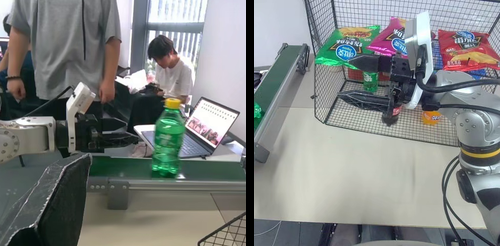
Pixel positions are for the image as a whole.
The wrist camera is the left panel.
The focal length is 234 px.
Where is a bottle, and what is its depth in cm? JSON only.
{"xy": [167, 139], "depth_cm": 46.7}
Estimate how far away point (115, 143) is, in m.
0.454
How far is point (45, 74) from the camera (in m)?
1.081
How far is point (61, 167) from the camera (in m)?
0.077
